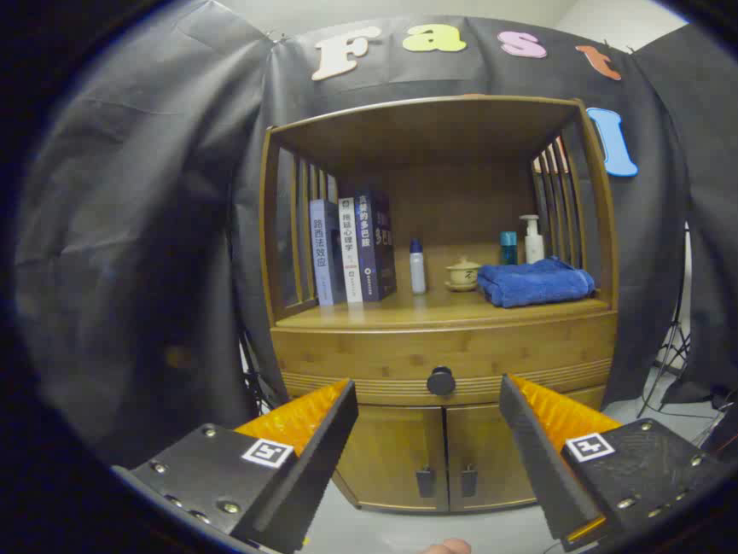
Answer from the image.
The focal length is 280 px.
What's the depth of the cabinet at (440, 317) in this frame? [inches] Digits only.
16
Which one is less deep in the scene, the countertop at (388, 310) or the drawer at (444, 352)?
drawer
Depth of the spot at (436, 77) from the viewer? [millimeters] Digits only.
662
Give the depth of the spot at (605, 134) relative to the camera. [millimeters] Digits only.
558
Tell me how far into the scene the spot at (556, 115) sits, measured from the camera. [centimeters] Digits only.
34
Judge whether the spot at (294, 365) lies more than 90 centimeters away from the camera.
No
